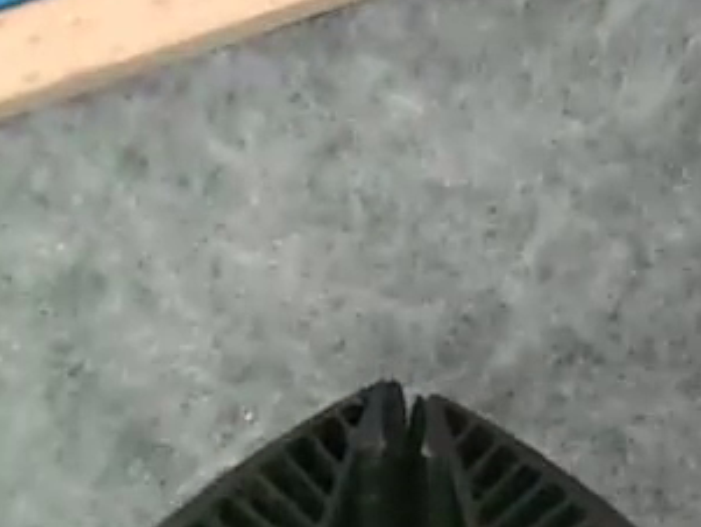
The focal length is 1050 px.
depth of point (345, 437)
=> approx. 122 mm
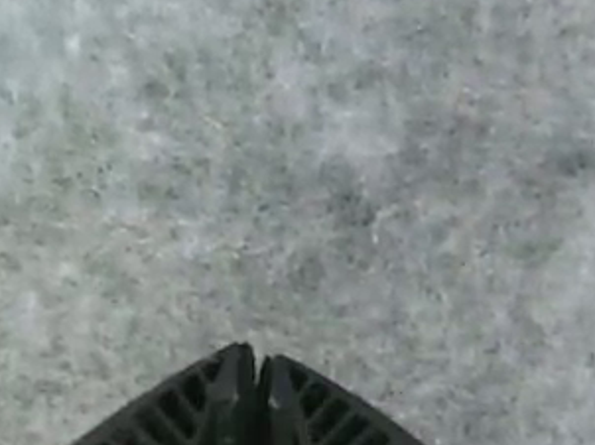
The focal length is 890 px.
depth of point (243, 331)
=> approx. 144 mm
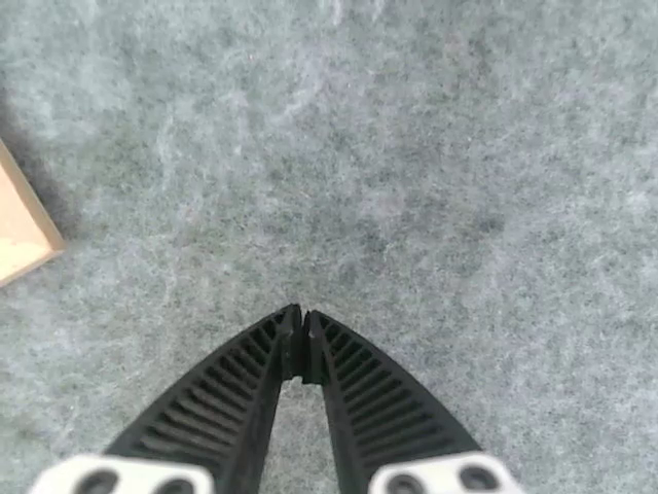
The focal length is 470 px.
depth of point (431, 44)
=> approx. 147 mm
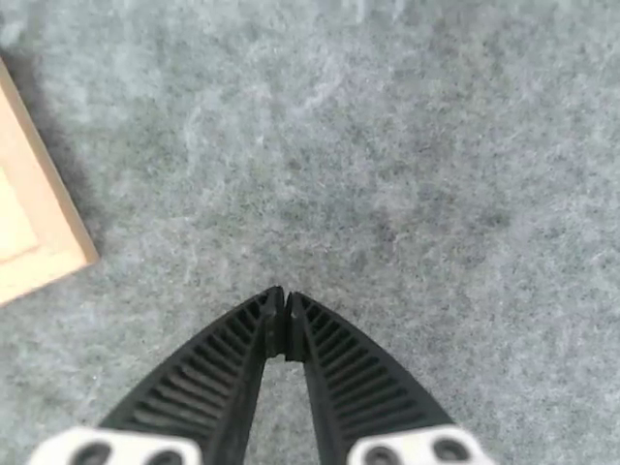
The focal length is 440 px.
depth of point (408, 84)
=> approx. 144 mm
